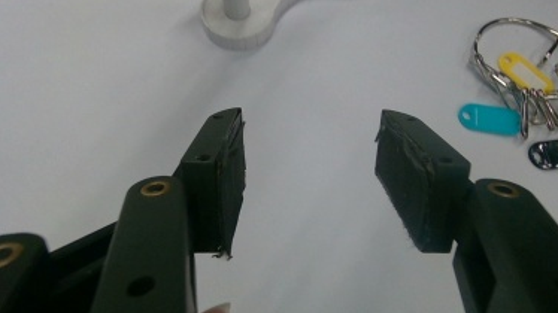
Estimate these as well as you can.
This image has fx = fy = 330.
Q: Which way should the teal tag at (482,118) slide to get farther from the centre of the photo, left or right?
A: right
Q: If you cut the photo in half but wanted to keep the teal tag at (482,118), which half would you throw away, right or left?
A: left
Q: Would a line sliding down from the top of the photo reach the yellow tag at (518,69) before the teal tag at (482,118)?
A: yes
